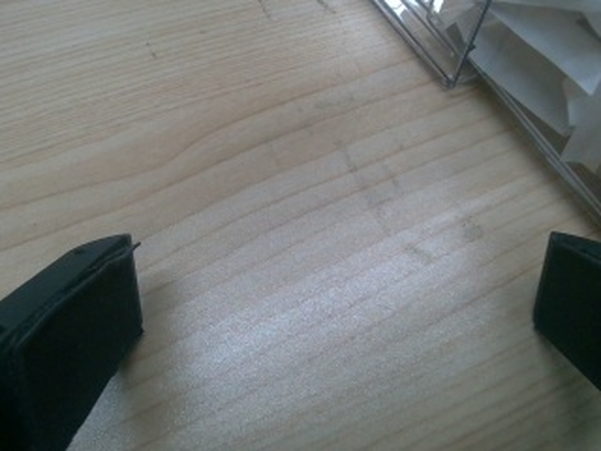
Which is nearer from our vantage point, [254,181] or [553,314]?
[553,314]

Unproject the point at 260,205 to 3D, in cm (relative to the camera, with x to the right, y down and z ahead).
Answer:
(-1.2, -0.6, 11.6)

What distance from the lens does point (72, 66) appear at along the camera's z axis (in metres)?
0.14

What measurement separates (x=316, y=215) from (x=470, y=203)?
4.4cm

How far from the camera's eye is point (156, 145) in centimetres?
12.3

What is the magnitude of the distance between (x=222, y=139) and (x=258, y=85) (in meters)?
0.02

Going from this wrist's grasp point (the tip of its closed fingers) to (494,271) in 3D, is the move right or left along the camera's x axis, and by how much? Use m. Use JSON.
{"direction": "right", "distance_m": 0.044}

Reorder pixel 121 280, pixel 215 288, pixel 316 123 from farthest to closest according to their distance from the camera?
pixel 316 123, pixel 215 288, pixel 121 280

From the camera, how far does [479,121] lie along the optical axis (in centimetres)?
12.9

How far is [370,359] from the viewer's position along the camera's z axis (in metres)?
0.10

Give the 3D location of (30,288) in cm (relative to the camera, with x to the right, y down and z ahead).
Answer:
(-4.3, 1.0, 6.3)

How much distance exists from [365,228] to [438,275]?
2.3cm

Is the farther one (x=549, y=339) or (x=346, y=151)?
(x=346, y=151)

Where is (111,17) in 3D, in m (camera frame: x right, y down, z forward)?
(-0.068, -0.075, 0.145)

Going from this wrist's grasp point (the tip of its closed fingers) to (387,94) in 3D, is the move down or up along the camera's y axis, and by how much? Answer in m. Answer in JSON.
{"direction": "up", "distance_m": 0.050}

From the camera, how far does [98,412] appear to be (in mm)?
86

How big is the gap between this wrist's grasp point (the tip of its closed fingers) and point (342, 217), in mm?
11

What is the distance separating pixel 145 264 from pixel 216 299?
0.02m

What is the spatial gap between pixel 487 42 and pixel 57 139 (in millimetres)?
138

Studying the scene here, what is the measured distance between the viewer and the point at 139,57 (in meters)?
0.14

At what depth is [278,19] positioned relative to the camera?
0.15 m

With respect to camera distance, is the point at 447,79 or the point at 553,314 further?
the point at 447,79

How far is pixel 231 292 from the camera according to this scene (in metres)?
0.10

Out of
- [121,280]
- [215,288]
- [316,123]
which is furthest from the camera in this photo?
[316,123]

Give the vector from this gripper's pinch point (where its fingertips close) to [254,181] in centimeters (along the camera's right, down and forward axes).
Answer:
(-2.1, -2.0, 0.5)

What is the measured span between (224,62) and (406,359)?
0.11m

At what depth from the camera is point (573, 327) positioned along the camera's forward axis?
81mm
